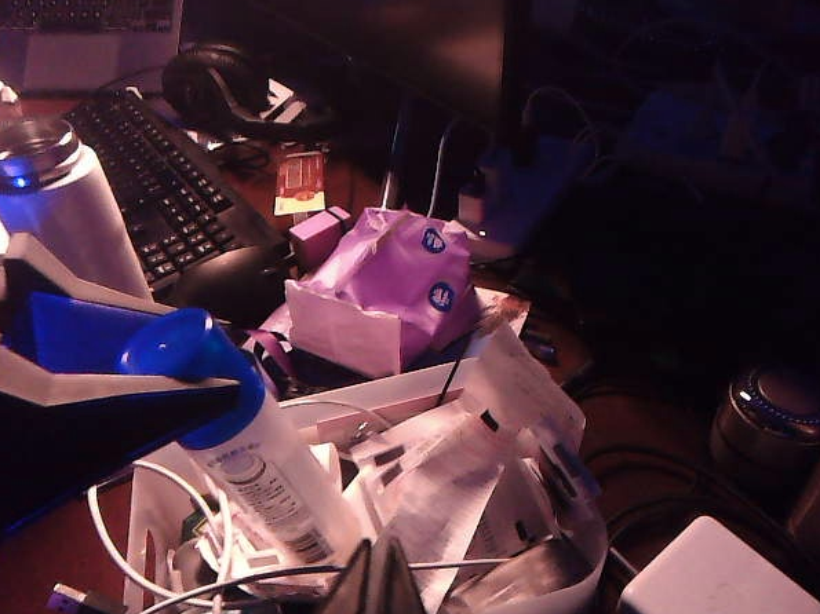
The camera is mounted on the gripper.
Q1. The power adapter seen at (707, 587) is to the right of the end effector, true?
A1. Yes

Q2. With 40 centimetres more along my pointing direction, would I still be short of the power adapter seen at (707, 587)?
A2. No

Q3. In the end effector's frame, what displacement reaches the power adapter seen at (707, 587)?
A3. 15.0 centimetres right, 22.2 centimetres down and 14.9 centimetres forward

